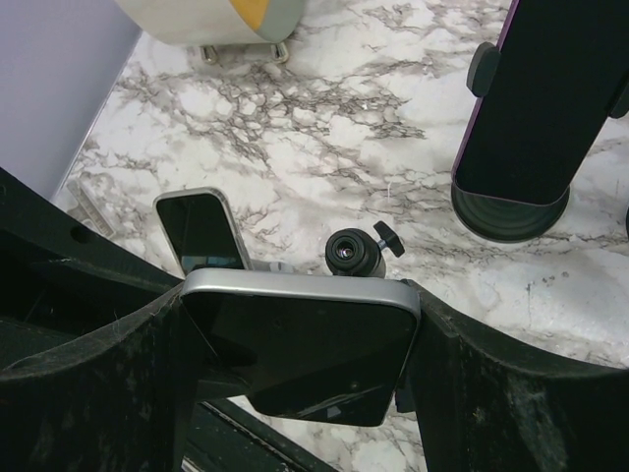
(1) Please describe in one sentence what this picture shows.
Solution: The picture shows black gripper jaws around a dark, silver-edged device above a white marbled surface, on which a phone in a stand, a small black mount and other objects are placed.
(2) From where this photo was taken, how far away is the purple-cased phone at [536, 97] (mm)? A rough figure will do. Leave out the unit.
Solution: 208
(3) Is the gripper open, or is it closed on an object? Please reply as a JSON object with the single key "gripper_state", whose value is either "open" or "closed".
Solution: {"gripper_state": "closed"}
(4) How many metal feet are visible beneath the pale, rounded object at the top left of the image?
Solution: Two metal feet are visible beneath it.
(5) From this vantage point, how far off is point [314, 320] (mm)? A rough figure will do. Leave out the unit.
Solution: 120
